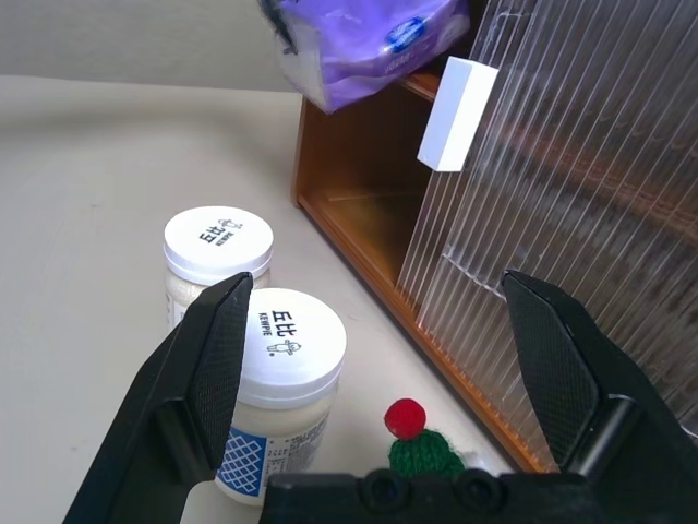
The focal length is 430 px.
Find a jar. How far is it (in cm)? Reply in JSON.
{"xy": [216, 242], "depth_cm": 20.8}
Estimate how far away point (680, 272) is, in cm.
16.1
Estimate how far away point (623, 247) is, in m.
0.176
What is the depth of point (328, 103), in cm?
27.9
